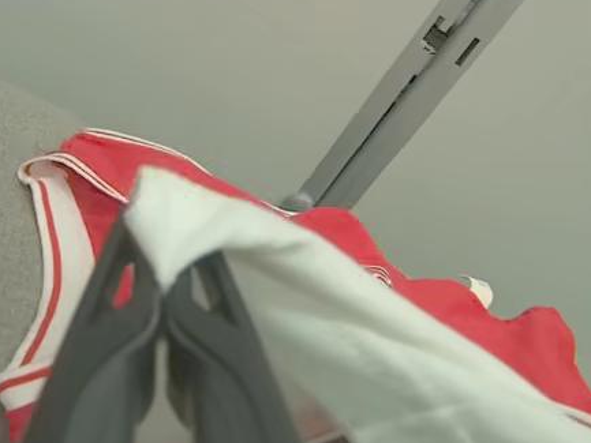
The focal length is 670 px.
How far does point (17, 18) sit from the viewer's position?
0.683 metres

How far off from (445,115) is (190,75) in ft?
1.011

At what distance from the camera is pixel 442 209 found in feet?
3.027

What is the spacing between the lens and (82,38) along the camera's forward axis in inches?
27.96

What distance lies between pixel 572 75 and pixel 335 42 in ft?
0.924

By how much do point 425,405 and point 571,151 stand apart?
2.752 ft

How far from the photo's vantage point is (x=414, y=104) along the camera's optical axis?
833 mm

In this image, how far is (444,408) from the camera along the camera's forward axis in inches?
5.30

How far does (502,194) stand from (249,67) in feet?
1.228

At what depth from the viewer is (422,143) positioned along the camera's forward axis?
0.864m

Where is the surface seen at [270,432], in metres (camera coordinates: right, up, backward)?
(-0.003, -0.022, -0.071)

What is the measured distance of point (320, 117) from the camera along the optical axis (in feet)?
2.685

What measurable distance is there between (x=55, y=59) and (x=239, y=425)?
2.382 feet

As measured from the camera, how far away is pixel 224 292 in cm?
9.1

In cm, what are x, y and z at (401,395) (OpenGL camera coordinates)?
(1.9, -3.2, -13.3)

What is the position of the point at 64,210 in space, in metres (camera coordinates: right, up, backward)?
(-0.110, 0.005, -0.310)

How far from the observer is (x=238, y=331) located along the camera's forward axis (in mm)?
83
